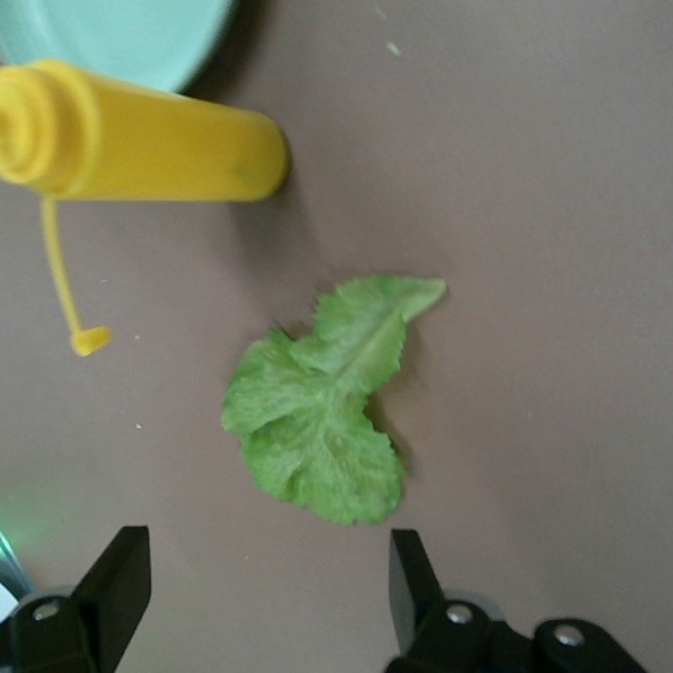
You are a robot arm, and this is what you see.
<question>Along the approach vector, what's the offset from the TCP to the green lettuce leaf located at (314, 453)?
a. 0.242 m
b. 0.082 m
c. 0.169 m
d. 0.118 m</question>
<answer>c</answer>
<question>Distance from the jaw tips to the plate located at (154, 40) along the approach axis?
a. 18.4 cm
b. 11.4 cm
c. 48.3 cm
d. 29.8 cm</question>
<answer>a</answer>
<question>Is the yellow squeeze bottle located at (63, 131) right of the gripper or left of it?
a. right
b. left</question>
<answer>b</answer>
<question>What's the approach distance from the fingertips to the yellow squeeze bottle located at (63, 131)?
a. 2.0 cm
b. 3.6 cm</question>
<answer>b</answer>
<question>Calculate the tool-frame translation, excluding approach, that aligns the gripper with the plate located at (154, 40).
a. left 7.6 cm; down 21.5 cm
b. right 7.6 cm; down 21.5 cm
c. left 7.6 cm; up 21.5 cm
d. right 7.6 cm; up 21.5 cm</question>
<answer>c</answer>
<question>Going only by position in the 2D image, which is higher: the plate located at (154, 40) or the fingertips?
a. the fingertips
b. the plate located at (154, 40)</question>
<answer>b</answer>
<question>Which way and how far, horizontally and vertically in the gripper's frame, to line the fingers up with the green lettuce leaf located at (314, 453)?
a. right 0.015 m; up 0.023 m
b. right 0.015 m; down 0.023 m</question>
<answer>b</answer>
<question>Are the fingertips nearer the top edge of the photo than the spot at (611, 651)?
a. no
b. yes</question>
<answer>b</answer>
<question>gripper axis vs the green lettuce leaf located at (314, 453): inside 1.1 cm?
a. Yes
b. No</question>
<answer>b</answer>
